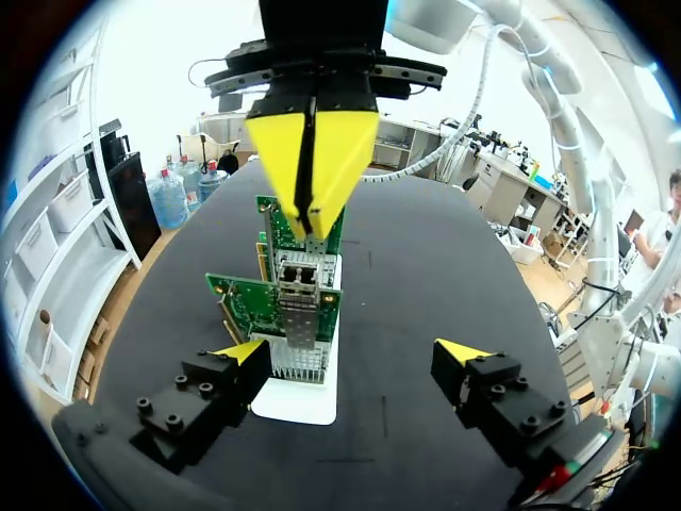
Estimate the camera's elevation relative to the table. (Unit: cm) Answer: The camera is at 22.6 cm.
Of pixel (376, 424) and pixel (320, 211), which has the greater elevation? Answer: It's pixel (320, 211).
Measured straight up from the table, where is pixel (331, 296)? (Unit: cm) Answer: It's 14.4 cm up.
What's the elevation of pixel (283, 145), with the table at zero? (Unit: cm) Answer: It's 19.7 cm up.
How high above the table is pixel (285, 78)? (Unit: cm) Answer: It's 23.3 cm up.
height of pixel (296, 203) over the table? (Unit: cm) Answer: It's 17.7 cm up.
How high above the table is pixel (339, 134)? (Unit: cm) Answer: It's 20.4 cm up.
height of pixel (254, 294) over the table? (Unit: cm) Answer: Its height is 14.1 cm.
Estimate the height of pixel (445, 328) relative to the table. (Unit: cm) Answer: It's 0.0 cm up.
